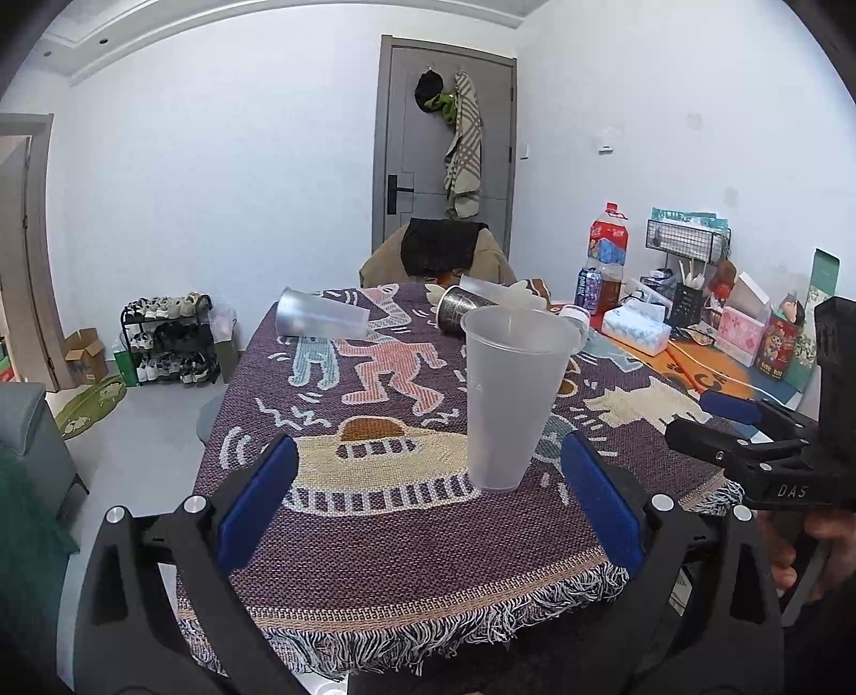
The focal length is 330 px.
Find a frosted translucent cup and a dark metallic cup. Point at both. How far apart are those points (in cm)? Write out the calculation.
Frosted translucent cup: at (518, 350), depth ≈ 20.1 cm
Dark metallic cup: at (456, 300), depth ≈ 56.5 cm
Offset across the image ≈ 8.0 cm
Depth offset = 56.5 - 20.1 = 36.4 cm
Distance = sqrt(offset across the image^2 + depth offset^2) = sqrt(8.0^2 + 36.4^2) = 37.3 cm
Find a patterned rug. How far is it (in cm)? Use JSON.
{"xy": [384, 563], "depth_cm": 20.3}
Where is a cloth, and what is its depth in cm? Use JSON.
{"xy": [461, 184], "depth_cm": 171.8}
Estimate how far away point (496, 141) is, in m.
1.792
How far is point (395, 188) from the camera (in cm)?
178.0
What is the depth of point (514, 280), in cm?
117.8
